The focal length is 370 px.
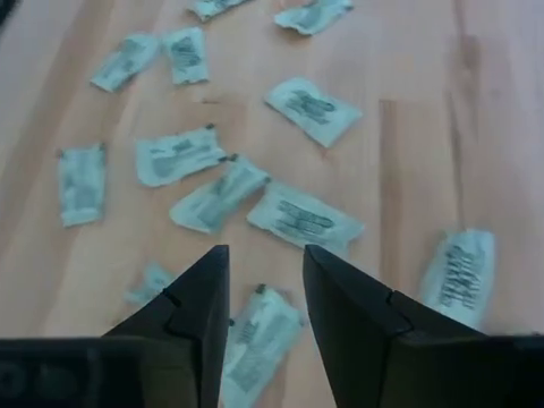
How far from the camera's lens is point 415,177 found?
0.23 meters

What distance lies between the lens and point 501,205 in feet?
0.72

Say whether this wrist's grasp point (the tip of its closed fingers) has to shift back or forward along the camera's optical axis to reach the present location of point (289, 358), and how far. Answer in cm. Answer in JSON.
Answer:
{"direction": "forward", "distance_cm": 7.6}

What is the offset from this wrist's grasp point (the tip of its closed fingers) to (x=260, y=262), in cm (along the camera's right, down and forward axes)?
(-0.8, 1.5, 9.8)

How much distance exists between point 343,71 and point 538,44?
13.6cm

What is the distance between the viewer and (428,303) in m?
0.19

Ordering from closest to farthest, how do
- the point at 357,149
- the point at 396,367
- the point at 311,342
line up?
1. the point at 396,367
2. the point at 311,342
3. the point at 357,149

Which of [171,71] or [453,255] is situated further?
[171,71]

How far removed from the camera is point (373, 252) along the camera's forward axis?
0.21 metres

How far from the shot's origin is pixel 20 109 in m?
0.26

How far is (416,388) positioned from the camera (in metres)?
0.06

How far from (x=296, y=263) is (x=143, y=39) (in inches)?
8.39

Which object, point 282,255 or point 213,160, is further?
point 213,160

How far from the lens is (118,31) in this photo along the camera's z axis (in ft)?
0.96

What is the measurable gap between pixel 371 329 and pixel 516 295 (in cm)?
16.7

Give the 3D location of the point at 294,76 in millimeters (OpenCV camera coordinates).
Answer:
(15, -91, 265)

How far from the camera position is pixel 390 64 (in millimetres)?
268

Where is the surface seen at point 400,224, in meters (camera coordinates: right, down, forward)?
(0.072, 0.012, 0.216)

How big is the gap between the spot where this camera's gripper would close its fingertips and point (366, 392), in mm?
45

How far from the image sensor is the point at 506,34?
0.28 m

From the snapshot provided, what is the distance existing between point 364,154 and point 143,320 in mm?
198

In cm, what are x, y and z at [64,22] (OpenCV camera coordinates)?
(-17.8, -15.6, 29.9)

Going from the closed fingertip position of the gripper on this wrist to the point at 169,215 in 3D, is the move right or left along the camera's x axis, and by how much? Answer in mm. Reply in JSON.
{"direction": "left", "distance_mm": 63}

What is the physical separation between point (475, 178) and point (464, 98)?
2.40 inches

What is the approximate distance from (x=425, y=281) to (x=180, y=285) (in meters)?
0.16

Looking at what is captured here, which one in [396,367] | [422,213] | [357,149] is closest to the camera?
[396,367]

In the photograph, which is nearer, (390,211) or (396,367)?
(396,367)
